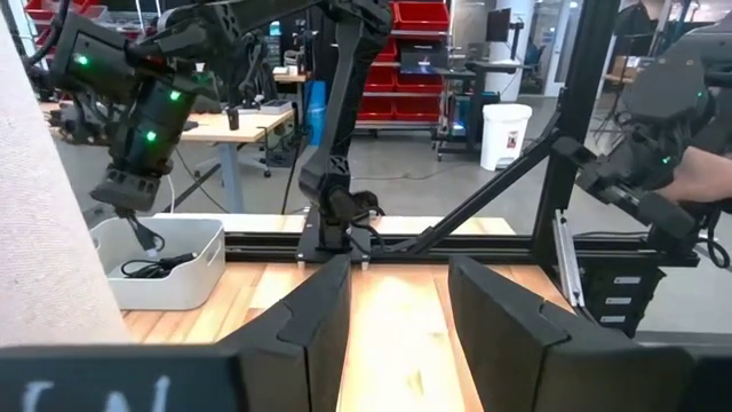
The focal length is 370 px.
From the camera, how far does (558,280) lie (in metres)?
0.60

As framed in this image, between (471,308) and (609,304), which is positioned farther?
(609,304)

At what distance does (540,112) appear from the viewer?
4167 millimetres

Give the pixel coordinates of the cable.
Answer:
(143, 234)

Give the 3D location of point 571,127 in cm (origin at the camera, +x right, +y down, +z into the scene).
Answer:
(30.4, -12.3, 55.3)

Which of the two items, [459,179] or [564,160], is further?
[459,179]

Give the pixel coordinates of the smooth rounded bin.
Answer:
(173, 269)

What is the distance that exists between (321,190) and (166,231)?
0.912ft

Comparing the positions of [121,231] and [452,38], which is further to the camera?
[452,38]

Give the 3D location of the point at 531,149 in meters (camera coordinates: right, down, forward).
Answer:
(0.251, -0.093, 0.572)

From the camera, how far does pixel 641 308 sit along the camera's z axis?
67.1 centimetres

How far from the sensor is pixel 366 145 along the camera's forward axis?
4.29m

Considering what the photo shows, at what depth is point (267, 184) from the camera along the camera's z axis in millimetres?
3023

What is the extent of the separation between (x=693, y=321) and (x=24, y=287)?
243.2cm

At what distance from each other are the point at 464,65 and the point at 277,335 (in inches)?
152.93

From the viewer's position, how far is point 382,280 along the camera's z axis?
0.60 m

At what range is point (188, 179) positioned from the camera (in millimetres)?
2949

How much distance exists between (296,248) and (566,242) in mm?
446

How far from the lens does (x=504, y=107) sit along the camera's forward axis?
3.58 metres
